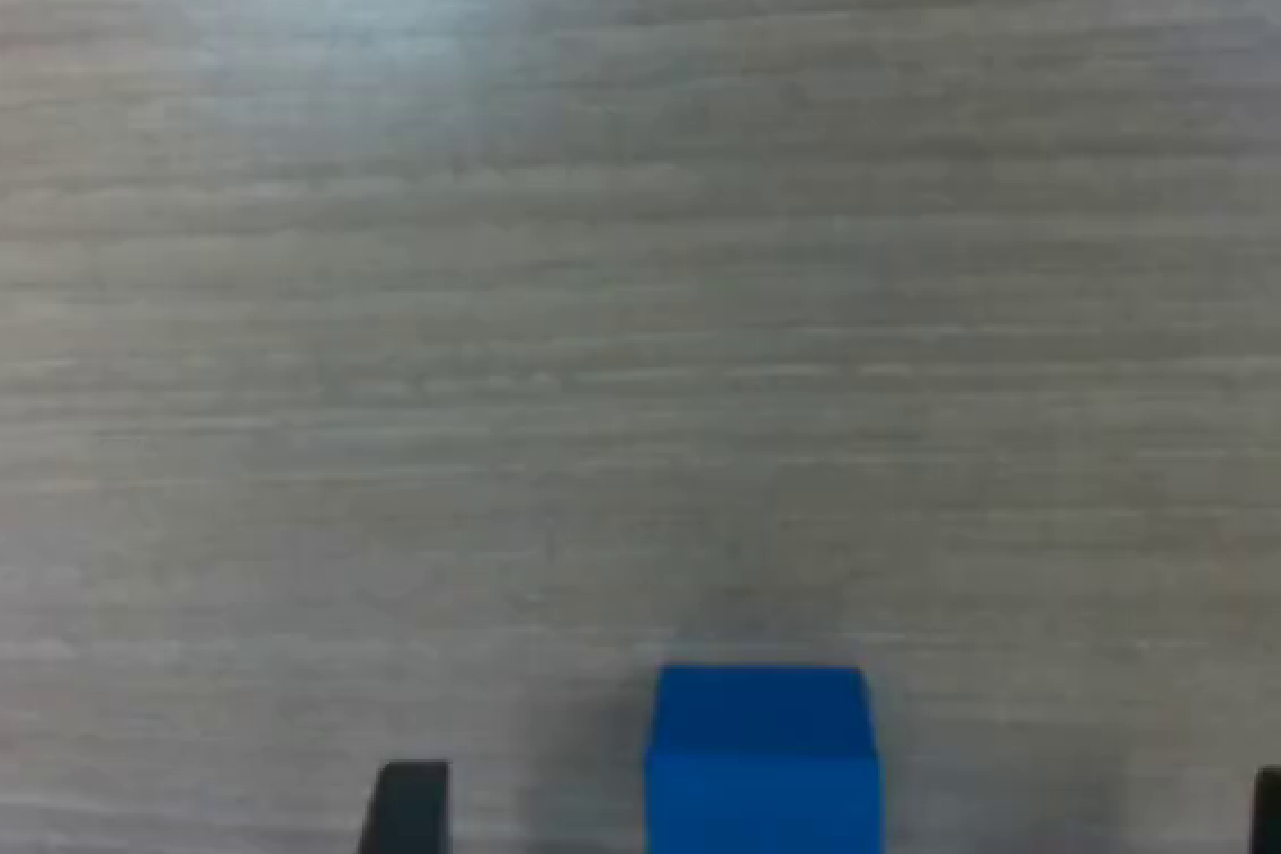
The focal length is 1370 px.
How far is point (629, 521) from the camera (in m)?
0.175
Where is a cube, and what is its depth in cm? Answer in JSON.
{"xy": [762, 760], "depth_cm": 14.9}
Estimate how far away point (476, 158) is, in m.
0.172
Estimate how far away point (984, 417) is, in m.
0.167
